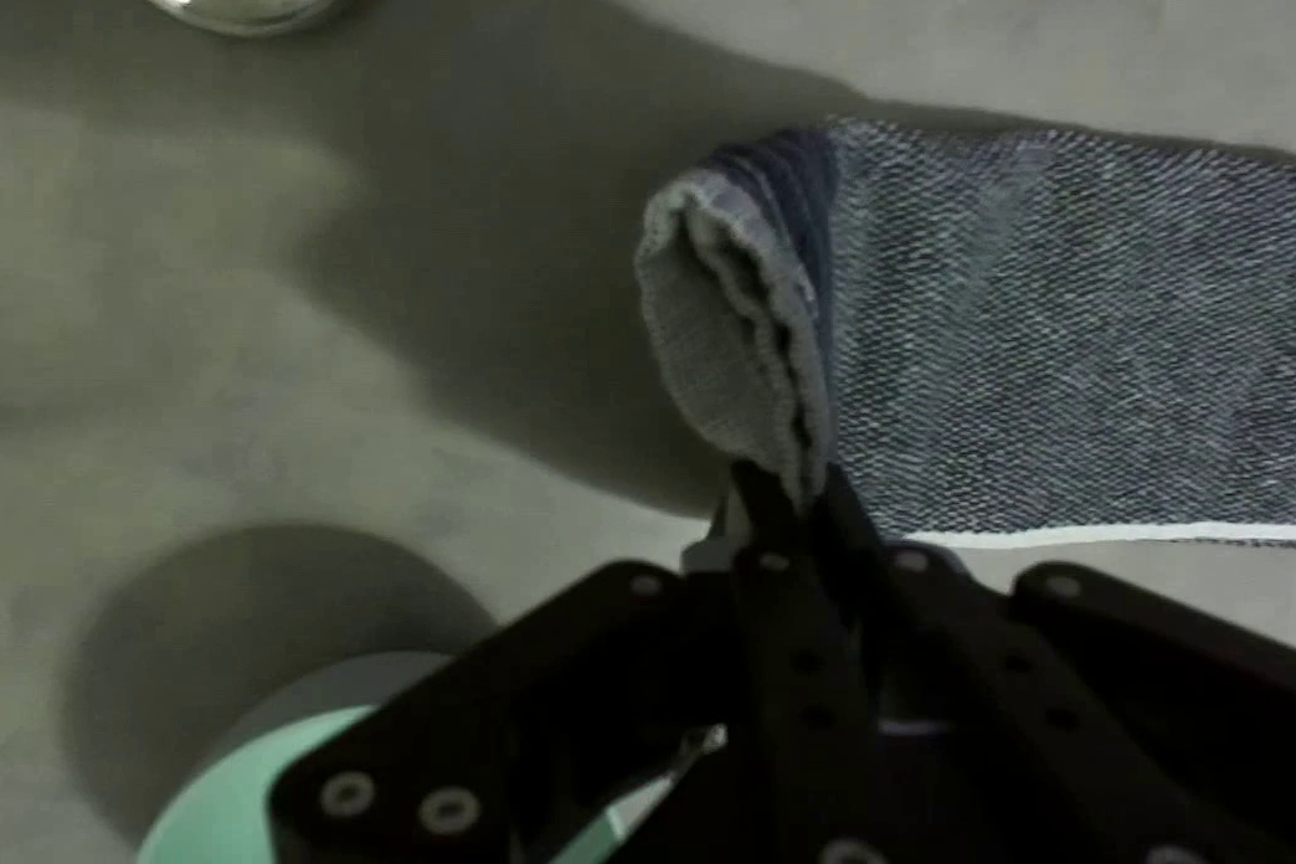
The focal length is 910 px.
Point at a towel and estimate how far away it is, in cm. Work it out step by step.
Pixel: (1079, 328)
Edges: (1029, 130), (1029, 544)
Apparent size = 544 - 130 = 414 px
True size ≈ 14.9 cm
Depth = focal length × true size / apparent size = 910 × 14.9 / 414 = 32.8 cm
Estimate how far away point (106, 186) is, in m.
0.272
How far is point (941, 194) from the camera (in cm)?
29.7
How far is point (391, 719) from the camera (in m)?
0.094
